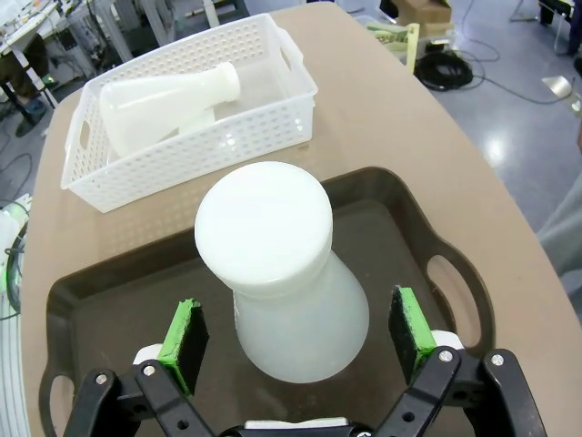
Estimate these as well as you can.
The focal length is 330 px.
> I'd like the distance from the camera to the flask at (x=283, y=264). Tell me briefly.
Approximately 10.8 cm.
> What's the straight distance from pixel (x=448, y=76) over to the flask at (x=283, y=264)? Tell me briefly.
About 192.4 cm, straight-line.
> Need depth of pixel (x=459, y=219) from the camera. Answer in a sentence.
I'd estimate 29.6 cm.
